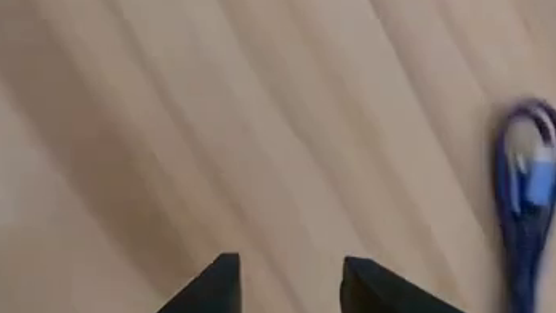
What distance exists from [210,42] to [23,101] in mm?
74

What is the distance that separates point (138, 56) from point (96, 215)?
0.063m

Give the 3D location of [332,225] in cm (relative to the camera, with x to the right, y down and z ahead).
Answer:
(2.2, 2.9, 21.8)

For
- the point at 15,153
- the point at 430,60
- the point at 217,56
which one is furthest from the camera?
the point at 430,60

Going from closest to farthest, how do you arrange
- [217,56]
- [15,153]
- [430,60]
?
[15,153] < [217,56] < [430,60]

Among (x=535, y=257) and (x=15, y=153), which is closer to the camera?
(x=15, y=153)

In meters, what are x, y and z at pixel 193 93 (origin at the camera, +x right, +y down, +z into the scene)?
(-0.034, -0.024, 0.205)

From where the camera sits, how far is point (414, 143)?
0.751 feet

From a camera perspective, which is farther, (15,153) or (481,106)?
(481,106)

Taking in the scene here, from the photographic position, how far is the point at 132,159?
19.8 centimetres

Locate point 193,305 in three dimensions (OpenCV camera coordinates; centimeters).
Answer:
(-1.3, 2.3, 7.8)

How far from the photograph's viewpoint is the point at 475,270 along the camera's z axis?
0.773 ft

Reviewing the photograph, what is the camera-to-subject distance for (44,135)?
0.622ft

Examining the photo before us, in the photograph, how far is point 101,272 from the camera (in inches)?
7.63

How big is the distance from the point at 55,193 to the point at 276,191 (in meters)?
0.086

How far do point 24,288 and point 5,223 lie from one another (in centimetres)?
2.5

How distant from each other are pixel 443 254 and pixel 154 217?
0.415 feet

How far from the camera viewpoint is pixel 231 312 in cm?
8.3

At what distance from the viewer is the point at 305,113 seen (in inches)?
8.52

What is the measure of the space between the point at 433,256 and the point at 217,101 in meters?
0.116

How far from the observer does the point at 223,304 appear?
7.9 cm

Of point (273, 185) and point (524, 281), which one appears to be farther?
point (524, 281)

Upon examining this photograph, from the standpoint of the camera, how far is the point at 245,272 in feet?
0.683
